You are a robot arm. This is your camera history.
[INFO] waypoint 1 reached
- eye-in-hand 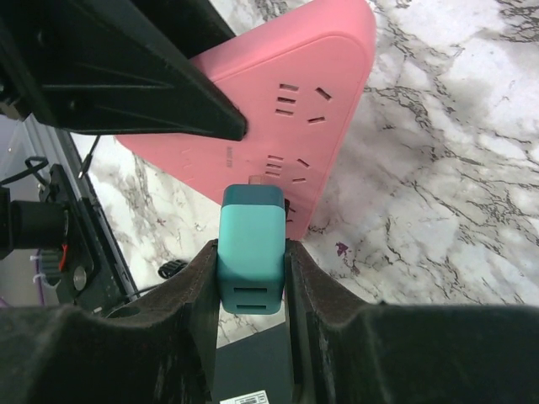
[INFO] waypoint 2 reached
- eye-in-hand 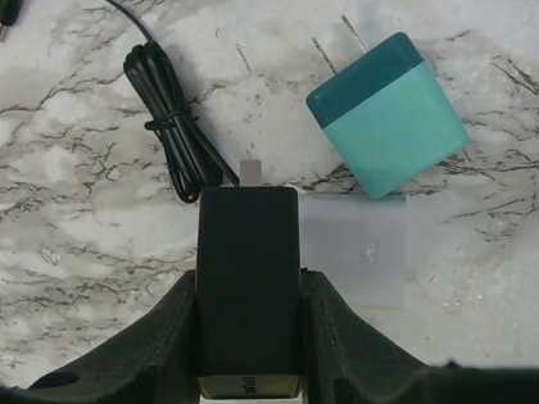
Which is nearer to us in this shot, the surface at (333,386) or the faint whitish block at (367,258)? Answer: the surface at (333,386)
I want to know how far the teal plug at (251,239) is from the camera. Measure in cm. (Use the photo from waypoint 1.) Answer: 12.5 centimeters
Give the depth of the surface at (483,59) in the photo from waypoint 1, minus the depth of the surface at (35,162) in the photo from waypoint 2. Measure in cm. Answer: -5.1 centimeters
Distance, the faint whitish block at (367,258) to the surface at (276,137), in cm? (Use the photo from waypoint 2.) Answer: 6.2 centimeters
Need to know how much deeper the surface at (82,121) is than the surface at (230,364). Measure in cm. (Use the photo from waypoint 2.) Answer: 10.9 centimeters
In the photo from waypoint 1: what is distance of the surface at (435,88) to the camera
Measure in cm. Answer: 19.9 centimeters
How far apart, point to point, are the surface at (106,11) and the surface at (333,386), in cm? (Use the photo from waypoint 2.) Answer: 19.4 centimeters
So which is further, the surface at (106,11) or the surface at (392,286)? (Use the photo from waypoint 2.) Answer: the surface at (106,11)
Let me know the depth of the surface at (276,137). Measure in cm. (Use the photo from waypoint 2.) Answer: 20.8 centimeters
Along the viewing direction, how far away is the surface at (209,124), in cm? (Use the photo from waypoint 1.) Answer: 14.5 centimeters
